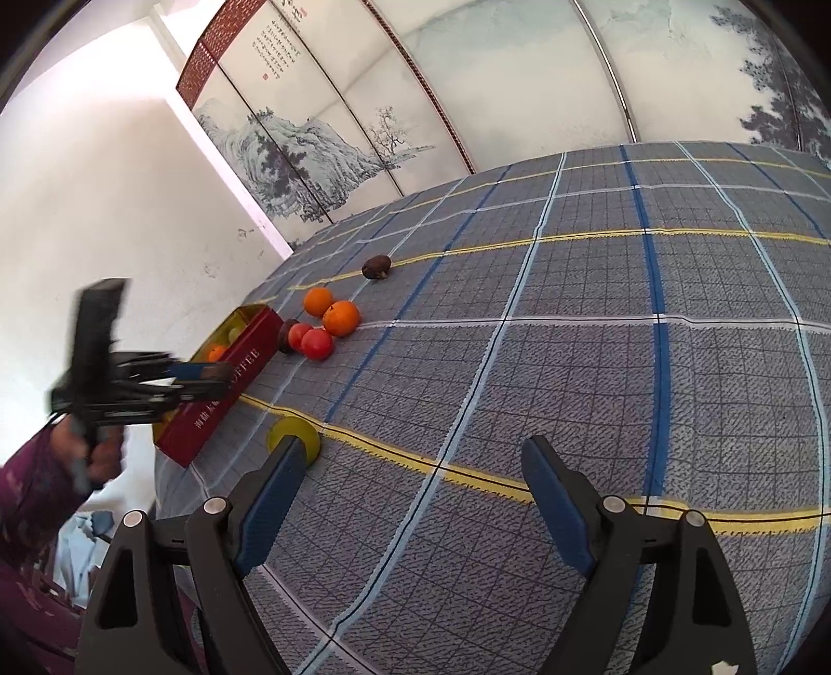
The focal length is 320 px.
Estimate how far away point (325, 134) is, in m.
1.139
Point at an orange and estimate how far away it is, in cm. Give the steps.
Position in the image: (342, 317)
Edge pixels: (328, 332), (355, 305)
Apparent size = sqrt((355 - 328)^2 + (332 - 305)^2) = 38 px
Physical size ≈ 3.6 cm
Distance from the camera = focal length * physical size / apparent size = 320 * 3.6 / 38 = 30.3 cm
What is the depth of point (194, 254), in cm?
151.0
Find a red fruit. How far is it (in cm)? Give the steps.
Position in the image: (318, 345)
Edge pixels: (317, 328), (317, 360)
Apparent size = 360 - 328 = 32 px
Physical size ≈ 3.0 cm
Distance from the camera = focal length * physical size / apparent size = 320 * 3.0 / 32 = 30.0 cm
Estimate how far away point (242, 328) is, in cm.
45.4
